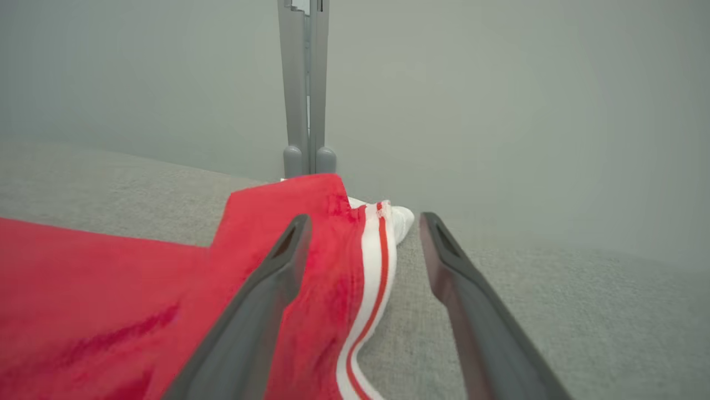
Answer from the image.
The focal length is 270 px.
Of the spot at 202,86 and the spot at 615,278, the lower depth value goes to the spot at 615,278.
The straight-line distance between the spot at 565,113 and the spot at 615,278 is 0.272 metres.
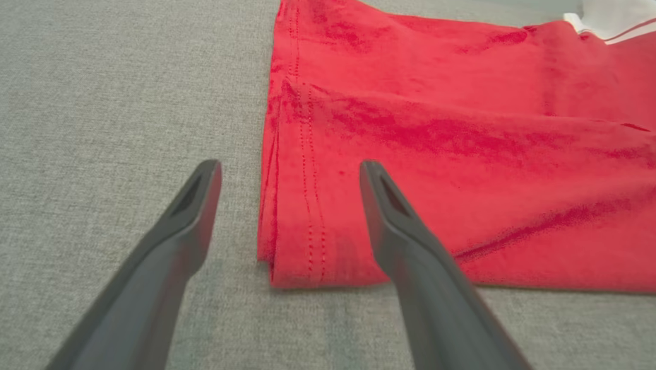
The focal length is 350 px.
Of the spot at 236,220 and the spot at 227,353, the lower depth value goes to the spot at 227,353.
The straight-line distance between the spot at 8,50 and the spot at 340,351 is 0.266 metres.
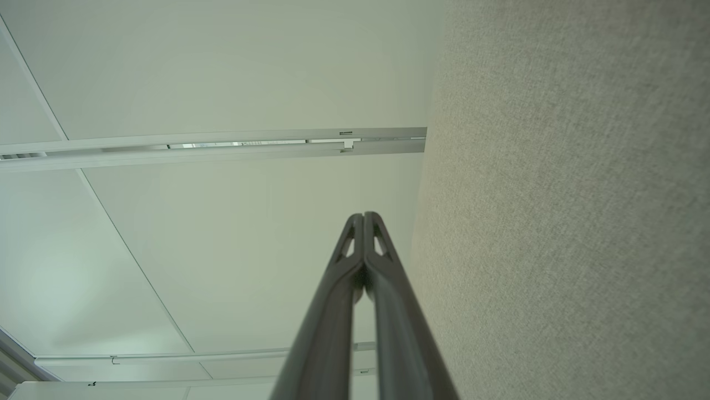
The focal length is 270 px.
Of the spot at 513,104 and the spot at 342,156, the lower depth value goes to the spot at 513,104.
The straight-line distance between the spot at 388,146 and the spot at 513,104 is 0.554 metres.
